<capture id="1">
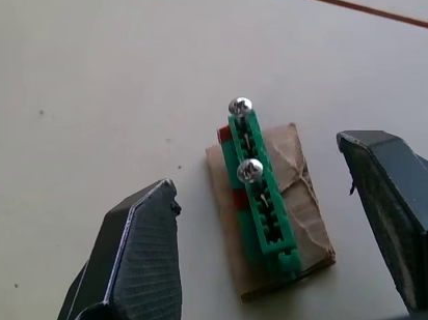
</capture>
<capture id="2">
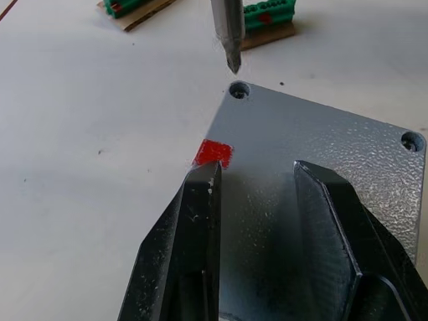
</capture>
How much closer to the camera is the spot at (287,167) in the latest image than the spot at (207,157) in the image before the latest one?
38 mm

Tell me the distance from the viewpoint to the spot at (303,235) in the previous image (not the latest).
112 mm

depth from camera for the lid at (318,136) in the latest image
109 mm

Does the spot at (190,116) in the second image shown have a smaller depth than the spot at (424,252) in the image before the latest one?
no

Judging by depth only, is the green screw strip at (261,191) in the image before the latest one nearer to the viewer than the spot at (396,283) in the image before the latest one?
no

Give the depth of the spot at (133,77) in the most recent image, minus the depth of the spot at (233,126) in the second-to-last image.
70 mm

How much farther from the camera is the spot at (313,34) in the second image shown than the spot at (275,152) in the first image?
82 mm

